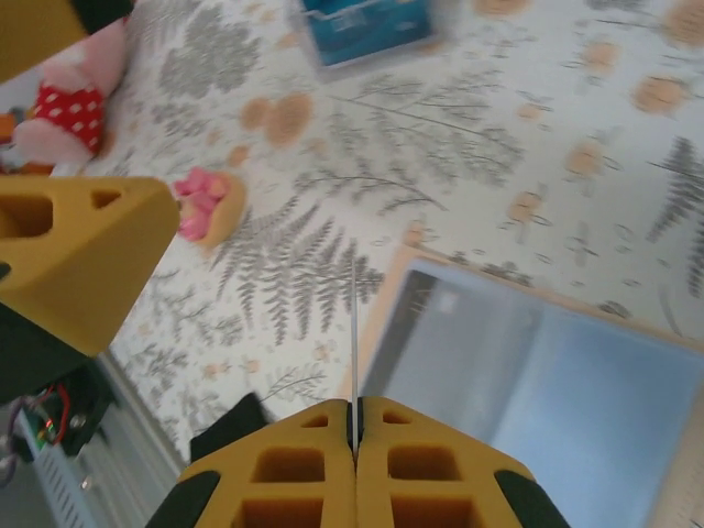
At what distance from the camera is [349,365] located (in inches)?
10.13

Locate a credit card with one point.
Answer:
(354, 330)

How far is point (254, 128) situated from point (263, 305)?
15.2cm

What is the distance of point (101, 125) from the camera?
1.625 ft

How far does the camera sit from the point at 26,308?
78 mm

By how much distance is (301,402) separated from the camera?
26.9 cm

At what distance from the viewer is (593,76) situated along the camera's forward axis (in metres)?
0.221

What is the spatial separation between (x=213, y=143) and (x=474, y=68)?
0.763ft

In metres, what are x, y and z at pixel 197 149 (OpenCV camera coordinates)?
(-0.142, -0.104, 0.395)

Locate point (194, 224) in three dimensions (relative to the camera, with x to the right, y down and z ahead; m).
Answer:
(-0.118, -0.028, 0.322)

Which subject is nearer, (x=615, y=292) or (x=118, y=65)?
(x=615, y=292)

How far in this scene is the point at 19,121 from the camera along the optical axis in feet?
1.904

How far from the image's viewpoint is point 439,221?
0.815 ft

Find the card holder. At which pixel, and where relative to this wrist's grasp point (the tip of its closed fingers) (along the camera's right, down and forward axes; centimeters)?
(550, 363), offset (8.9, 1.1, 10.1)

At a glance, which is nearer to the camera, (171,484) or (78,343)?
(78,343)

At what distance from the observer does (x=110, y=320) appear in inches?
3.88

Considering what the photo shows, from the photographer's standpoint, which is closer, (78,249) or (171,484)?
(78,249)

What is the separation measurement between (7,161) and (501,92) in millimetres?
655
